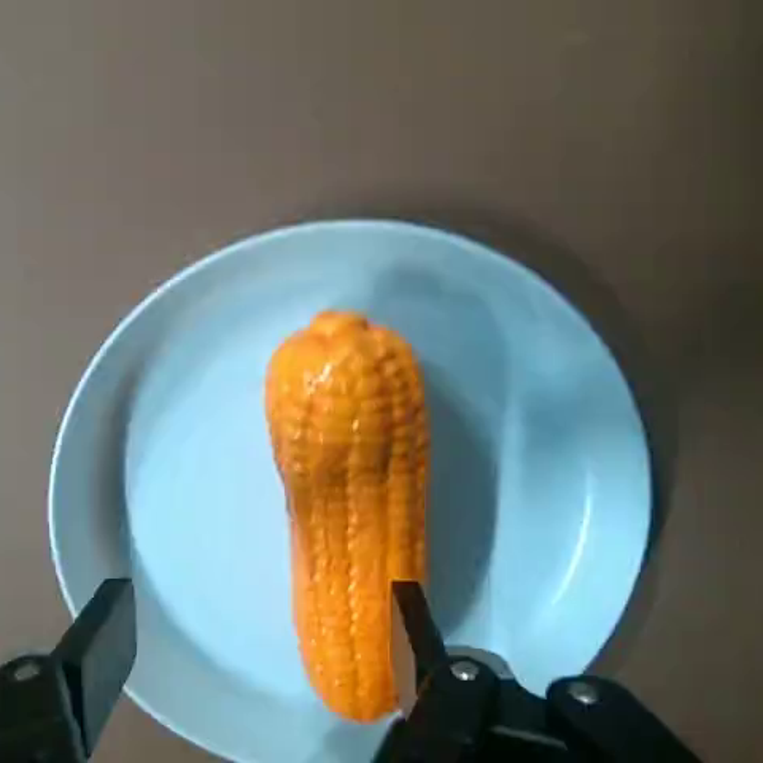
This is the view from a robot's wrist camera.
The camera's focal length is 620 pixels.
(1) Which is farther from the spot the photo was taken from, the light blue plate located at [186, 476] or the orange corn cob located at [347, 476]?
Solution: light blue plate
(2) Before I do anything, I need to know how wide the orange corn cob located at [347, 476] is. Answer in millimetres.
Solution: 37
